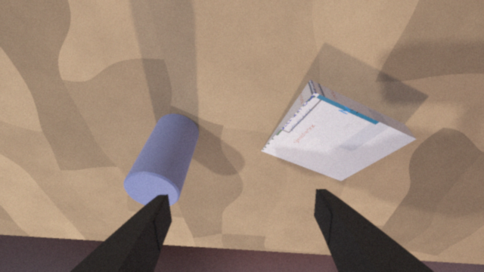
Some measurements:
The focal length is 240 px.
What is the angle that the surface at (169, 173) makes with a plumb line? 0°.
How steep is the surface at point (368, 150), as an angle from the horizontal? 13°.
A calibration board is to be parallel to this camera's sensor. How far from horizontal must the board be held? 39°.
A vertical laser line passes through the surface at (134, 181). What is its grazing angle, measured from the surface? 90°.
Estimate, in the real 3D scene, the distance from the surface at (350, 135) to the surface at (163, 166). 13.5 cm.
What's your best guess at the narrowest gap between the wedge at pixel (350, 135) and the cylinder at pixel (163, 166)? 5.6 cm.
